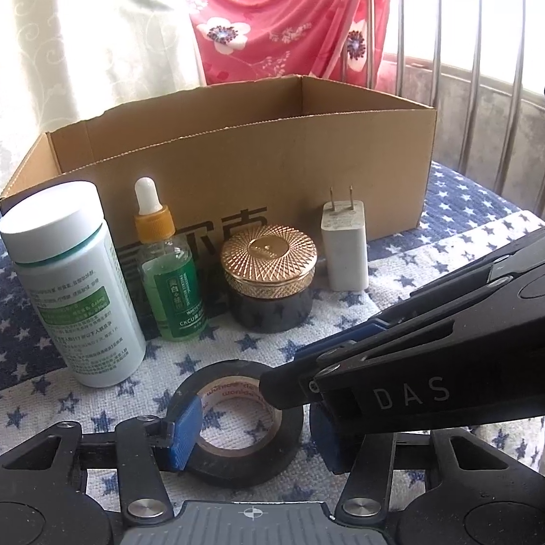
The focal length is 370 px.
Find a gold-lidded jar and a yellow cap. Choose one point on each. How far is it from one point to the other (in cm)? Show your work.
Gold-lidded jar: at (268, 264), depth ~ 19.2 cm
Yellow cap: at (155, 226), depth ~ 17.5 cm
Gap in the image plane ~ 6.0 cm
Depth gap = 19.2 - 17.5 = 1.7 cm
Distance = sqrt(gap in the image plane**2 + depth gap**2) = sqrt(6.0**2 + 1.7**2) = 6.2 cm
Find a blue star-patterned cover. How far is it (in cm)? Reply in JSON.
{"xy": [1, 382], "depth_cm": 19.5}
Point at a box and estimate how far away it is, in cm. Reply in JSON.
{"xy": [233, 156], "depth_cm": 18.2}
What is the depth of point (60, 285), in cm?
14.1
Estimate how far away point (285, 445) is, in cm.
15.2
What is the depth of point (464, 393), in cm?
6.5
